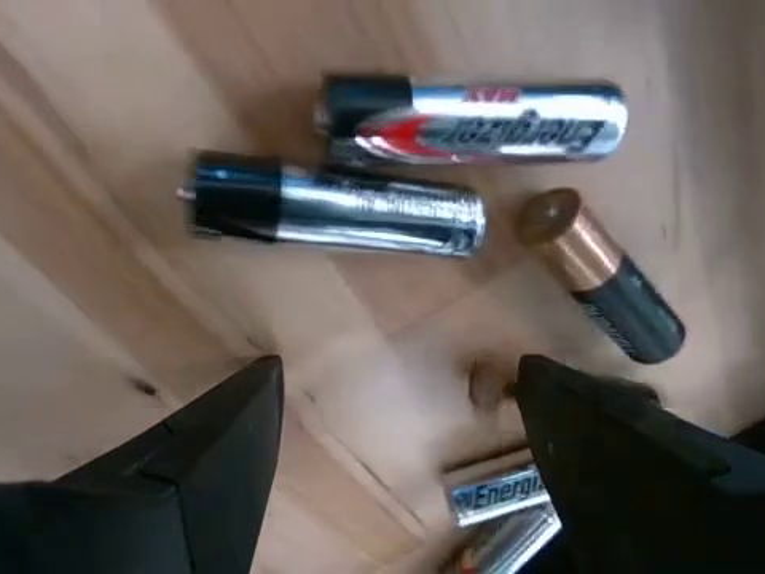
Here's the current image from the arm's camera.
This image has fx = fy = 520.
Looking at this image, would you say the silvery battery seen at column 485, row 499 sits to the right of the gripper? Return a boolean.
true
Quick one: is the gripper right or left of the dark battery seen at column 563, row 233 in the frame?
left
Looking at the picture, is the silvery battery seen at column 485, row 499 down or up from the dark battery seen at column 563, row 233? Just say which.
down
